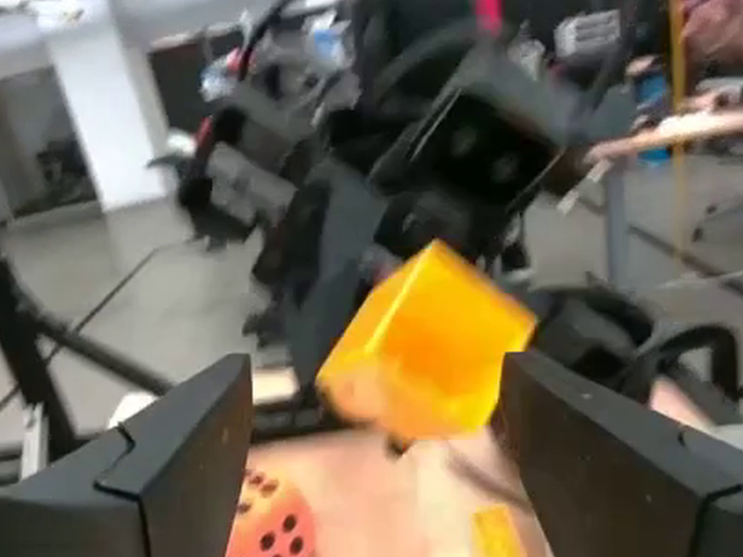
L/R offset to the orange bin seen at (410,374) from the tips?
1.1 centimetres right
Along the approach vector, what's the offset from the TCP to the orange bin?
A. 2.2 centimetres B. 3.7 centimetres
A
